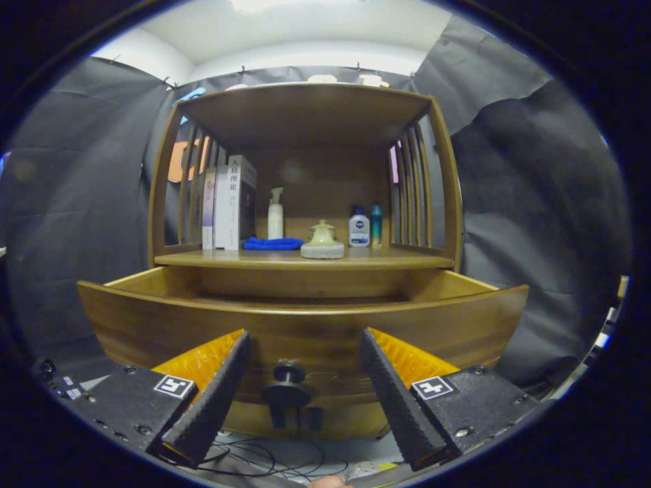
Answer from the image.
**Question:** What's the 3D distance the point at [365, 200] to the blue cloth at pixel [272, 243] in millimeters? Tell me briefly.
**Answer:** Roughly 336 mm in a straight line.

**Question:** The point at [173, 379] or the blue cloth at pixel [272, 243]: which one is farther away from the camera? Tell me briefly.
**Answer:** The blue cloth at pixel [272, 243], by depth.

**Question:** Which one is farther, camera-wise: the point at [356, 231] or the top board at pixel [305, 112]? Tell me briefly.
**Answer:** It's the point at [356, 231].

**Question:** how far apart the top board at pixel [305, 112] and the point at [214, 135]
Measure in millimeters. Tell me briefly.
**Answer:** Around 283 mm.

